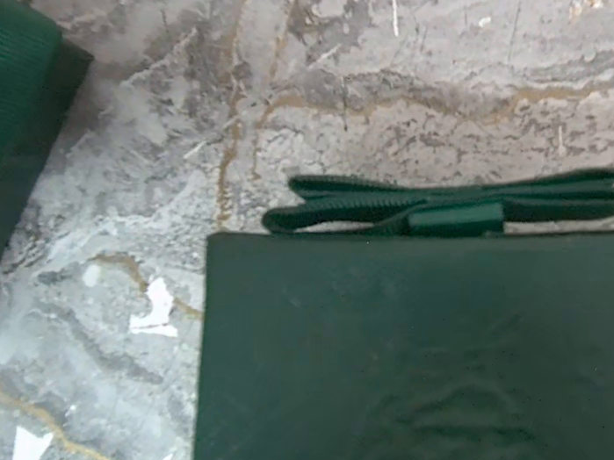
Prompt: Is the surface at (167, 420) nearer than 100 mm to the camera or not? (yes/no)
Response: No.

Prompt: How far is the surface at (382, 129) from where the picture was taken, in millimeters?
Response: 141 mm.

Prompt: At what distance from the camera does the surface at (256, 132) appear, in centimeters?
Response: 15.3 cm.

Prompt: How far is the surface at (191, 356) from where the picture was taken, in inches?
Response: 6.2 in.

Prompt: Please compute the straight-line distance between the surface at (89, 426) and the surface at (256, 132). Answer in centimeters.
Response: 8.0 cm.

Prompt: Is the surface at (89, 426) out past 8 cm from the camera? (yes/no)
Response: Yes.

